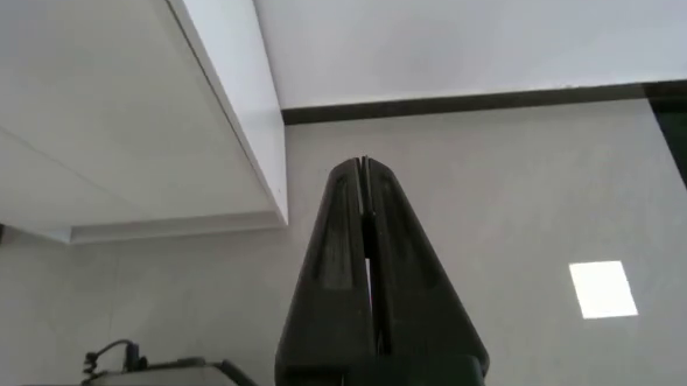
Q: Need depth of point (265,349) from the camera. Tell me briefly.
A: Close to 836 millimeters.
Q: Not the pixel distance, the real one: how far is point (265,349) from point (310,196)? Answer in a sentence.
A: It comes to 363 millimeters.
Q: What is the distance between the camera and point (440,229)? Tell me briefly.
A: Depth: 911 millimeters.
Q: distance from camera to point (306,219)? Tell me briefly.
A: 914 millimeters or so.
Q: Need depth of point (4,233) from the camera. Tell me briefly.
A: About 899 millimeters from the camera.
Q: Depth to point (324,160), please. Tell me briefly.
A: Roughly 953 millimeters.
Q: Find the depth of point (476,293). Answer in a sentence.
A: It's 870 millimeters away.
